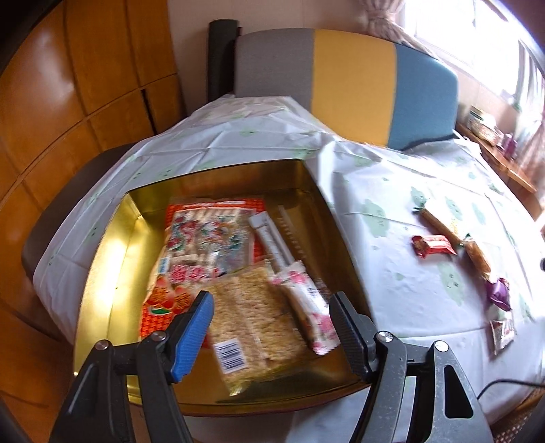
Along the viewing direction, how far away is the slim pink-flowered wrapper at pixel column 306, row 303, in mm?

Approximately 160 mm.

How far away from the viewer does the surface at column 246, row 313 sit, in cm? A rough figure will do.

The depth is 17 cm.

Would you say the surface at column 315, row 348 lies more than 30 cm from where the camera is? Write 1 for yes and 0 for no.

0

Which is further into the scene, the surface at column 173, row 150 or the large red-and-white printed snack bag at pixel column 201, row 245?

It would be the surface at column 173, row 150.

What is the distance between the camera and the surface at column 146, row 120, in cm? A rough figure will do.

Close to 87 cm.

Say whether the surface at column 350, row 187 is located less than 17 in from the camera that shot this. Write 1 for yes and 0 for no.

1

